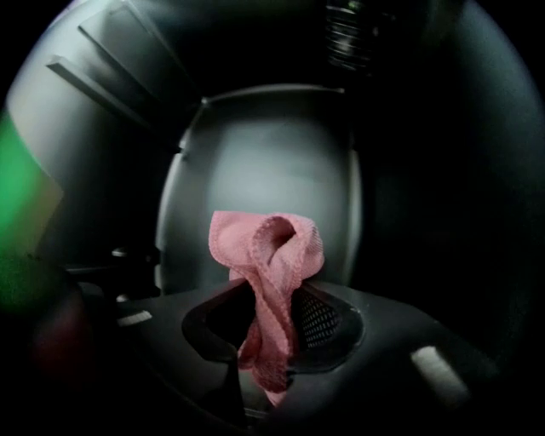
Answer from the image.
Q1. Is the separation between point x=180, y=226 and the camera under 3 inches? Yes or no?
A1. No

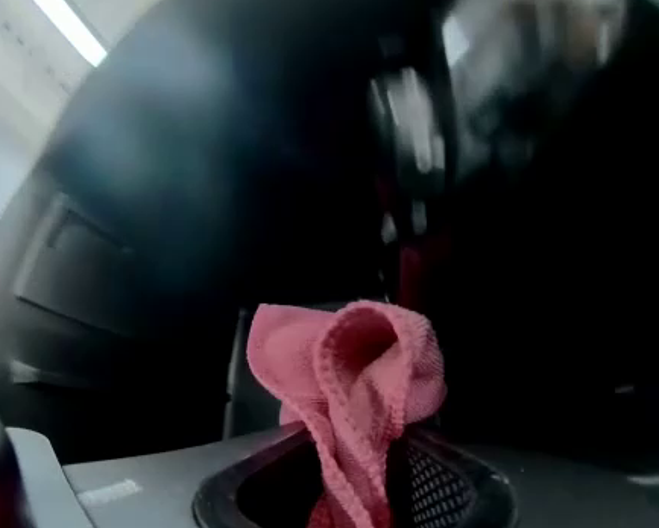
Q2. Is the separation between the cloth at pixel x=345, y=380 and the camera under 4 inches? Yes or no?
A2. Yes

